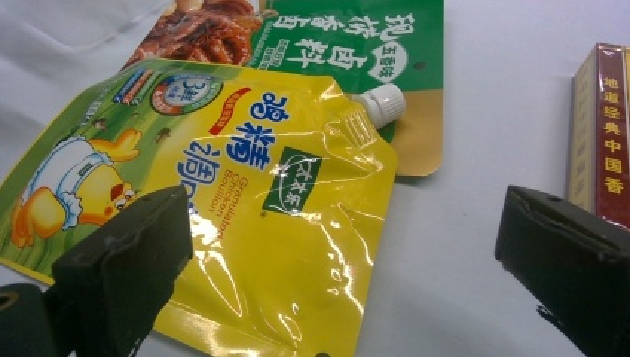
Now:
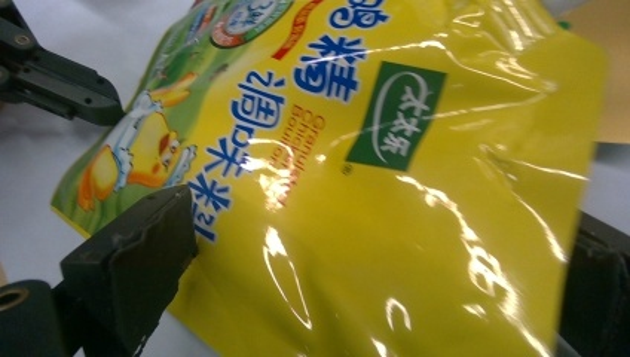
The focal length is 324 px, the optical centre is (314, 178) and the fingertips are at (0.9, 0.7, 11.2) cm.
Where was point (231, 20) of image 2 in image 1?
[169, 91]
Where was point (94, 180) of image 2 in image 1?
[33, 219]
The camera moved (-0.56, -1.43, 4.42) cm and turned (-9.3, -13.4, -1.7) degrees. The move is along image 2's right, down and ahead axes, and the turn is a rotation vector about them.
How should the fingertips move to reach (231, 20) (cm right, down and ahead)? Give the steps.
Same point in image 1: (169, 91)
Lens distortion: small, but there's too little parallax to triangulate reliably
Estimated depth ≈ 12.9 cm
Right of the camera = (x - centre x) × depth / focal length = (231 - 314) × 12.9 / 324 = -3.3 cm
Down from the camera = (y - centre y) × depth / focal length = (20 - 178) × 12.9 / 324 = -6.3 cm
From the fingertips = (right, down, depth) - fingertips = (-3.3, -6.3, 12.9) - (0.9, 0.7, 11.2) = (-4.2, -7.0, 1.7) cm
Would the fingertips close on that exact spot? no
